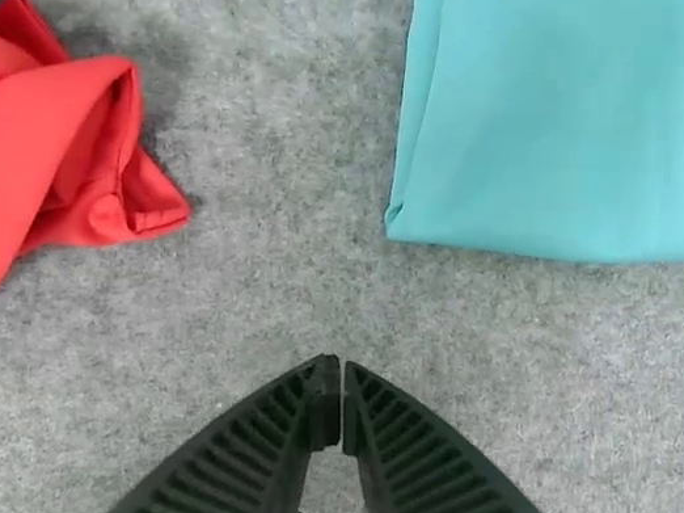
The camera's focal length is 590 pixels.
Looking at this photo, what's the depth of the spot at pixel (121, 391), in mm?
242

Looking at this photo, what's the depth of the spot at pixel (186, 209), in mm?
233

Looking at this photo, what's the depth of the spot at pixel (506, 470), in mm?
251

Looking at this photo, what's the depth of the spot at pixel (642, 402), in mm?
253

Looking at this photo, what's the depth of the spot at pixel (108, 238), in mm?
215

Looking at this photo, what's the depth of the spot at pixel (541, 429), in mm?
251

